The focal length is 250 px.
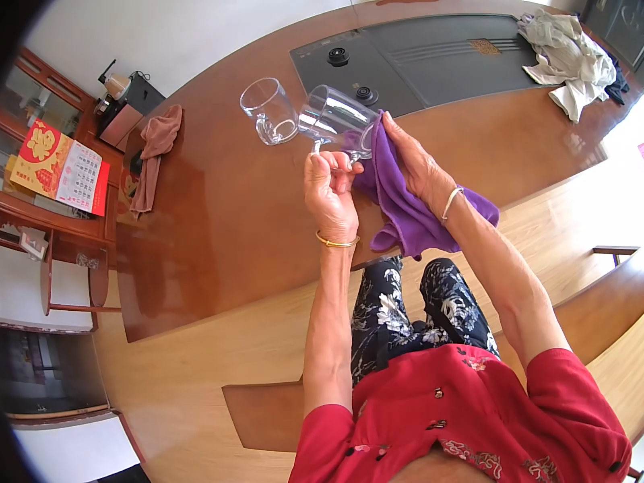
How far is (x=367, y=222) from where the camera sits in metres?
0.440

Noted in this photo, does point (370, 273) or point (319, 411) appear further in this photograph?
point (370, 273)

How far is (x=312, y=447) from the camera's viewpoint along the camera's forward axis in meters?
0.214

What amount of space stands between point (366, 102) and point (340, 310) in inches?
14.99

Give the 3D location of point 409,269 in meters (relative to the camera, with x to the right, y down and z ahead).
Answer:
(0.369, 0.119, 1.010)

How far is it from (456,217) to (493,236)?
0.185 ft

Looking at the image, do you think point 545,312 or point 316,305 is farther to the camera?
point 316,305

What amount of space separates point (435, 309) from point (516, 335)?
1.075 ft

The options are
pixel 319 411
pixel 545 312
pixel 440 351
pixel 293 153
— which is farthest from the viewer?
pixel 293 153

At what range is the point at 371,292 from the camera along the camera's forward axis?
0.583 metres

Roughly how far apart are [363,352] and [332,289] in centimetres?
25.4

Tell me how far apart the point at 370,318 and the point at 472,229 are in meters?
0.345

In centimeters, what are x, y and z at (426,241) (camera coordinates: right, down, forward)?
(15.1, -0.1, 34.1)

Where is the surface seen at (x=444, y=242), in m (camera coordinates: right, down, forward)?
(0.177, 0.001, 0.332)

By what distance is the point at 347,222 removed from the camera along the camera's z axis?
0.323 metres

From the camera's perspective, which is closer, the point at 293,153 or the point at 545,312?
the point at 545,312

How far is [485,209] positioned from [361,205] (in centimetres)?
21.8

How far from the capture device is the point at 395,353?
452 millimetres

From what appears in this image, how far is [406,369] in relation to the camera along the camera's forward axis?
0.349 meters

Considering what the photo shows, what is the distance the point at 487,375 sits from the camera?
0.245m

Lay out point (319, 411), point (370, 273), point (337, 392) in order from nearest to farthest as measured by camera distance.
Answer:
point (319, 411) < point (337, 392) < point (370, 273)

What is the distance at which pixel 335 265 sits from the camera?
330 mm

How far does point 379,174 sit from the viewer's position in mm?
327
